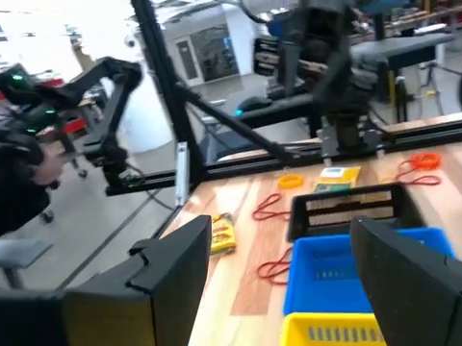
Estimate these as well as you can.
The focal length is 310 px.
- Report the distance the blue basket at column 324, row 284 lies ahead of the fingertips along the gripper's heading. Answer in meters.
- About 0.198 m along the axis.
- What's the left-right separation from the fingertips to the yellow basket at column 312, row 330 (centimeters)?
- Just about 4.0 cm right.
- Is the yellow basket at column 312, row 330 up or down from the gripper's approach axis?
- The gripper should go down.
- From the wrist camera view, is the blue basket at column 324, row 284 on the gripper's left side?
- no
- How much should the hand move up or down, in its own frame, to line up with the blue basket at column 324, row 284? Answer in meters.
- The gripper should go 0.192 m down.
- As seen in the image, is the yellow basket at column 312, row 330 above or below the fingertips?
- In the image, the yellow basket at column 312, row 330 is below the fingertips.
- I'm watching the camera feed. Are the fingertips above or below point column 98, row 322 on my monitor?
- The fingertips appear above point column 98, row 322 in the picture.
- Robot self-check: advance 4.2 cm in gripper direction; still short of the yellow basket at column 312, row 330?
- yes
